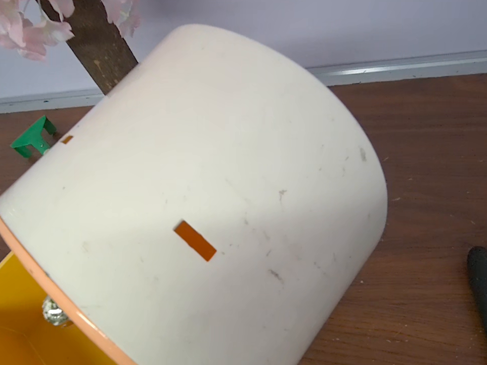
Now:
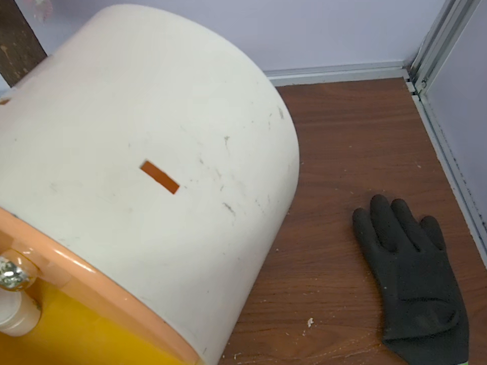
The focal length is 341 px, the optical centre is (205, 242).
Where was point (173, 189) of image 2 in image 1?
[208, 256]
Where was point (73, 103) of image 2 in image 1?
[119, 150]
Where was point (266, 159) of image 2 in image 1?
[331, 216]
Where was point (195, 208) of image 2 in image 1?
[233, 277]
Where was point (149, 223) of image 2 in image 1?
[175, 294]
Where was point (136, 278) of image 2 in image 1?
[153, 354]
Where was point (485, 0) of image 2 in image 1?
out of view
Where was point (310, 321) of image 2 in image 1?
out of view
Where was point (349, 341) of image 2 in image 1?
out of view
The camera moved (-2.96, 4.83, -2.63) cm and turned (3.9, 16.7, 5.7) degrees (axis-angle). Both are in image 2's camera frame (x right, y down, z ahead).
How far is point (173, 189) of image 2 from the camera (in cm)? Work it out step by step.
Match in image 1: (208, 256)
Lens distortion: small
With the camera's turn undone = (208, 256) rotated by (-3.9, -16.7, -5.7) degrees = (109, 285)
Disparity in y = 285 − 189 = 96 px
Pixels from centre = 285 − 242 = 43 px
Depth = (focal length × move down − pixels from centre × move ahead) ÷ disparity = (341 × 4.83 − 43 × (-2.63)) ÷ 96 = (1647.03 − (-113.09)) ÷ 96 = 1760.12 ÷ 96 = 18.3 cm
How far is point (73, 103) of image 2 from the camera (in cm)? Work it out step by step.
Match in image 1: (119, 150)
Lens distortion: small, but non-square pixels can throw off triangulation
Depth by eye ≈ 20.3 cm
